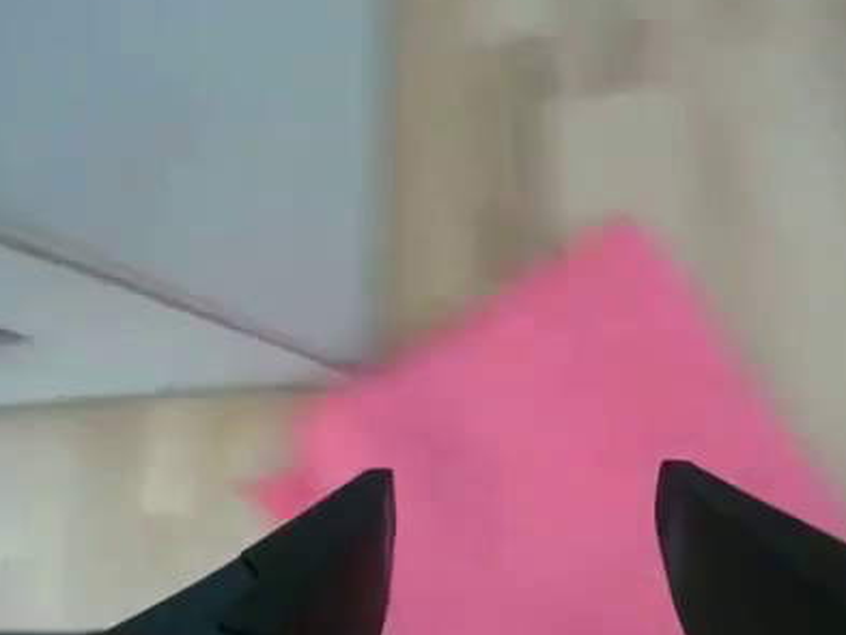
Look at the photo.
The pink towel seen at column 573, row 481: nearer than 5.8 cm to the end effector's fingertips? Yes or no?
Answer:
No.
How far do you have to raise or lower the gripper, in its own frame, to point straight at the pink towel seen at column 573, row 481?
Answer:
5.6 cm down.
